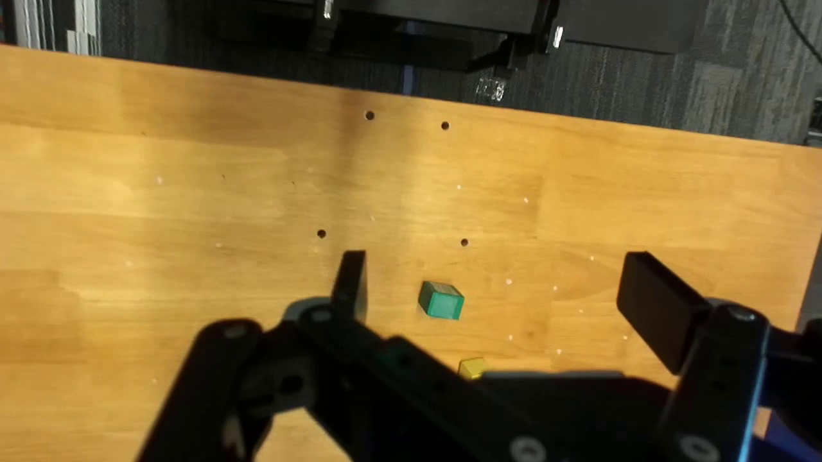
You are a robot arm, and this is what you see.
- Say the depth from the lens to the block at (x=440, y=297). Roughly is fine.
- 519 millimetres or so.
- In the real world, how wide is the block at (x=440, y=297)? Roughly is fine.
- Something like 50 millimetres.
